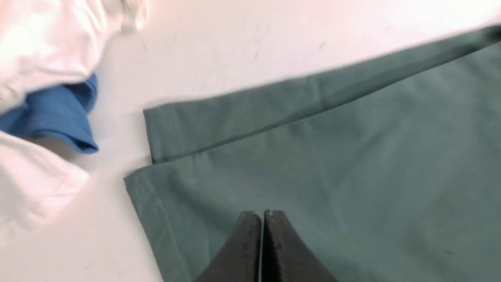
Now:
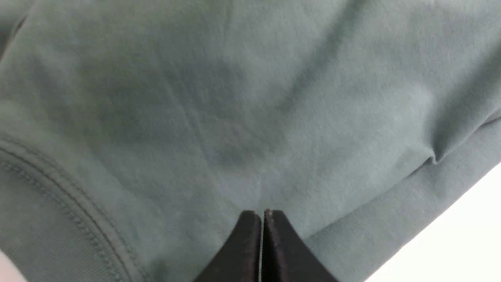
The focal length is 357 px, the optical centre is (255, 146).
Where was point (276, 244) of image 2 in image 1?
on the gripper
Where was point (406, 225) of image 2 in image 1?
out of view
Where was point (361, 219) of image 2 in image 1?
out of view
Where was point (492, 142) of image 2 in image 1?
out of view
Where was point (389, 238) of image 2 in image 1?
out of view
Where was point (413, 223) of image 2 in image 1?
out of view
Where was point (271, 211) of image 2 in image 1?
on the gripper
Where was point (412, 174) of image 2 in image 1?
out of view
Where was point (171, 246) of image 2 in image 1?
out of view
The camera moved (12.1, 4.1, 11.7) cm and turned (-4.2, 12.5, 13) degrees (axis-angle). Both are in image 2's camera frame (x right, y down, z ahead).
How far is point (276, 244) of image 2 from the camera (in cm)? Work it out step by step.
In image 1: it moves with the camera, so can't triangulate
Depth ≈ 9.1 cm
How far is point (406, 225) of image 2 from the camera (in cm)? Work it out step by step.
In image 1: out of view, so can't triangulate
Depth ≈ 16.6 cm
